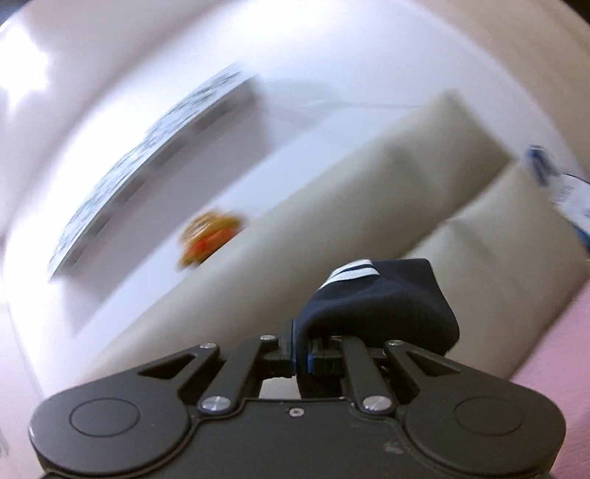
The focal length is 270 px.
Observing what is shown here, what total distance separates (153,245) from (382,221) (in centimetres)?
68.7

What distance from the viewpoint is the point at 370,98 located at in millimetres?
714

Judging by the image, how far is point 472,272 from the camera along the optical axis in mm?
447

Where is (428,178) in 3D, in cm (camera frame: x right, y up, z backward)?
(25.0, 15.2, -47.9)

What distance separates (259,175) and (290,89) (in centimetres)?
32.3

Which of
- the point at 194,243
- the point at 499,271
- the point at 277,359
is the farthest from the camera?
the point at 194,243

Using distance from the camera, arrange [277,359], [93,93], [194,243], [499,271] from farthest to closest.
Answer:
[93,93] → [194,243] → [499,271] → [277,359]

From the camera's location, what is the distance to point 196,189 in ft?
2.53

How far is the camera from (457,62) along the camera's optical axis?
683 millimetres

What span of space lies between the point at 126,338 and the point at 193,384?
2.159ft

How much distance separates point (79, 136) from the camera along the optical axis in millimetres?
899

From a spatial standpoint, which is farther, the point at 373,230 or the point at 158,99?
the point at 158,99

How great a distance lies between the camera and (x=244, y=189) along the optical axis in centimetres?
74.1

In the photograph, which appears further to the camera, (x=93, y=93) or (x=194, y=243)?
(x=93, y=93)

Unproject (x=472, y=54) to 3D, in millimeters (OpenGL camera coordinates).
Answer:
(665, 780, -677)

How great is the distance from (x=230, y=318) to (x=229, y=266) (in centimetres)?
10.1

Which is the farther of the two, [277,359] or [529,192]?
[529,192]

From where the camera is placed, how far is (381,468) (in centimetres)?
3.5

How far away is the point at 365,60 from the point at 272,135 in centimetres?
43.6

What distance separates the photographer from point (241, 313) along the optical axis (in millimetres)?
499

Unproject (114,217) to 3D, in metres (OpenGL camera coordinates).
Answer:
(-0.682, 0.140, -0.827)

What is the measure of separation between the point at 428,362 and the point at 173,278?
798 mm

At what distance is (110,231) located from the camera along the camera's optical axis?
0.82 meters
